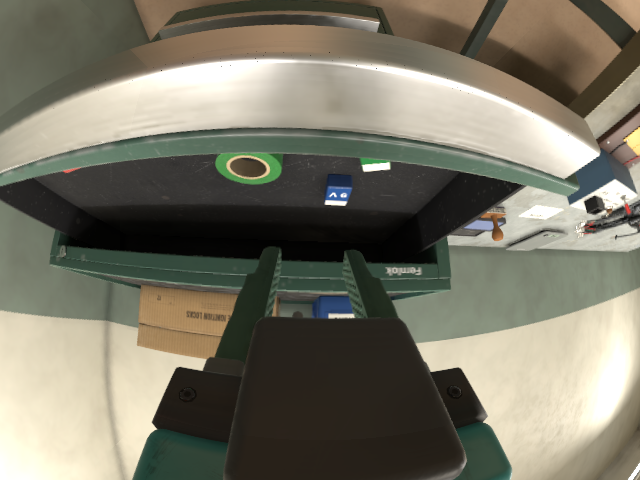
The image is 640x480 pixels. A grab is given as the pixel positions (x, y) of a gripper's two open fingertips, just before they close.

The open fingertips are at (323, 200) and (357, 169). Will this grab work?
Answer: Yes

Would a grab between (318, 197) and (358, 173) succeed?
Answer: Yes

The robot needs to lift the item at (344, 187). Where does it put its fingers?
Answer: [[316, 185], [357, 187]]

